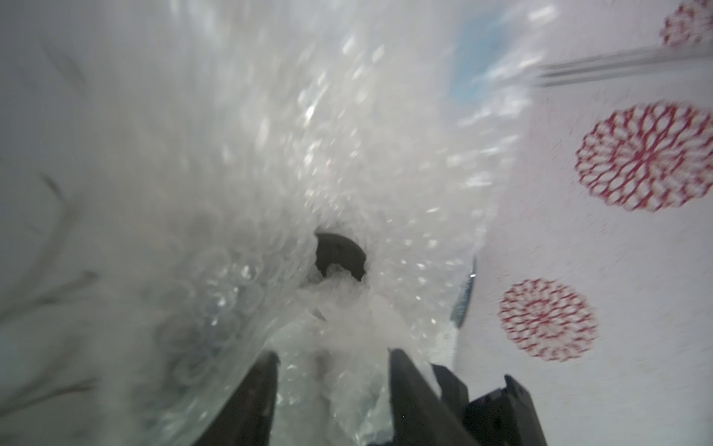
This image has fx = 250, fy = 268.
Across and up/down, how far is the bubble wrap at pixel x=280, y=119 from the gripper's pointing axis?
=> To line the gripper up with the bubble wrap at pixel x=280, y=119 in its own frame, it should move 2.3 centimeters to the left and 7.8 centimeters up.
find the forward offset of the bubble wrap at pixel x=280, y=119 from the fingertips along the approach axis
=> The approach depth from the fingertips to the bubble wrap at pixel x=280, y=119 is about 3.4 centimeters.
